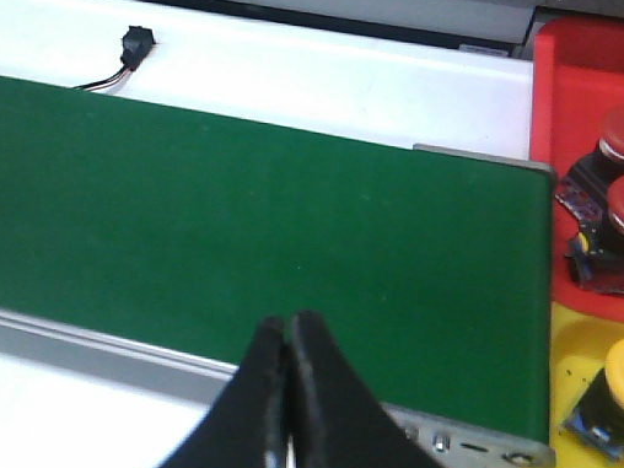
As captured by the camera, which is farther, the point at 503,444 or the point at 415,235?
the point at 415,235

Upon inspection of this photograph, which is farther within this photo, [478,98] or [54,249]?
[478,98]

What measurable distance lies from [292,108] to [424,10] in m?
0.133

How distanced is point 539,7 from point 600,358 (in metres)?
0.257

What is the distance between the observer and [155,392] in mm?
341

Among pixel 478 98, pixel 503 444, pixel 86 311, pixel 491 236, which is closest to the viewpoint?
pixel 503 444

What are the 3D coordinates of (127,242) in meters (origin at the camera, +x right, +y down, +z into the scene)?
(-0.096, 0.004, 0.310)

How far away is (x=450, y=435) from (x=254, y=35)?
1.185ft

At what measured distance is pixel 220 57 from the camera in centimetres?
48.6

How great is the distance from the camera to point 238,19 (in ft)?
1.677

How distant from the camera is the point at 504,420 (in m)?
0.264

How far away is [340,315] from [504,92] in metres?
0.264

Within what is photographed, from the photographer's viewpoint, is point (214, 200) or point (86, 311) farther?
point (214, 200)

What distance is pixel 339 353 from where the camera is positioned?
0.097 metres

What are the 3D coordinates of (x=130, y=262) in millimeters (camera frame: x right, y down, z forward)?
(-92, 14, 304)

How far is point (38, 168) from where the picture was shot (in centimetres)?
33.5

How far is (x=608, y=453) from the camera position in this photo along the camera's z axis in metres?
0.307

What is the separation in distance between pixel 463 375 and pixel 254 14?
14.45 inches

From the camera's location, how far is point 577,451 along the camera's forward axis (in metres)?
0.324

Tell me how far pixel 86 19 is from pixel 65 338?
330 mm

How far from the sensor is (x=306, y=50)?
1.610 ft

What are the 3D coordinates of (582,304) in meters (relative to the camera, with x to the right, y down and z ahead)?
(0.144, 0.037, 0.335)

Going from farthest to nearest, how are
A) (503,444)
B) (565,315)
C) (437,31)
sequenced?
1. (437,31)
2. (565,315)
3. (503,444)
